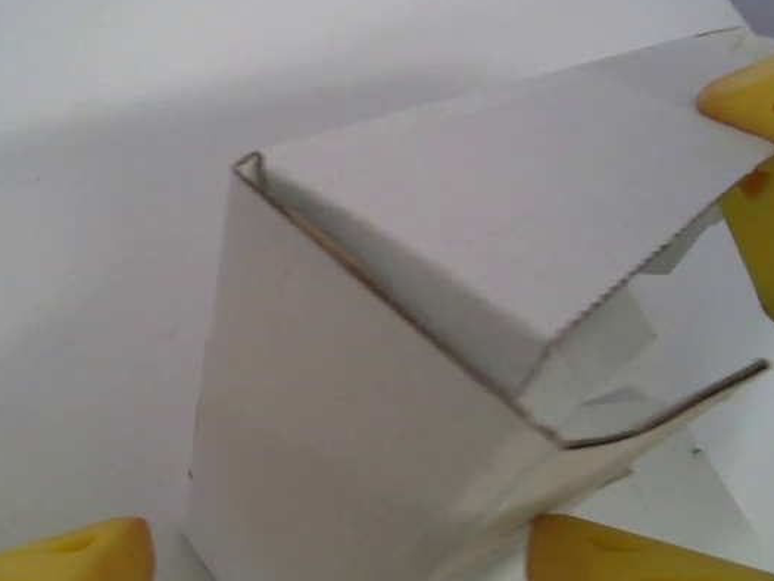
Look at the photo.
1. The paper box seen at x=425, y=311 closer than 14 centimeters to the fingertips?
Yes.
